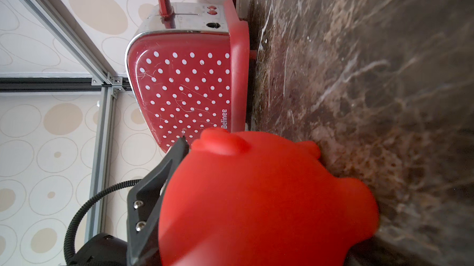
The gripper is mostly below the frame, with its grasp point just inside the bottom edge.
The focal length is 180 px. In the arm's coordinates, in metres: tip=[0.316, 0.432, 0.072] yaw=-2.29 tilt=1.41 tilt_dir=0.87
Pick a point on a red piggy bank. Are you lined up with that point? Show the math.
Red piggy bank: at (230, 234)
Where the gripper would land if lowered straight down: (346, 241)
Offset right in the picture ~ 0.008 m (measured in the arm's xy plane; from this camera angle, the point appears left of the landing spot)
Offset up in the picture ~ 0.027 m
Picture right, in the arm's axes = (cos(yaw), sin(yaw)) = (cos(-2.29), sin(-2.29)) = (-0.659, -0.752)
Picture up, in the arm's axes = (-sin(yaw), cos(yaw)) = (0.752, -0.659)
Move = offset right * picture right + offset up * picture up = 0.008 * (-0.659, -0.752) + 0.027 * (0.752, -0.659) = (0.015, -0.024) m
New position = tip + move = (0.316, 0.432) + (0.015, -0.024) = (0.331, 0.408) m
Distance to move = sqrt(0.015**2 + (-0.024)**2) = 0.028 m
Lined up (within 0.02 m)? 0.028 >= 0.02, so no
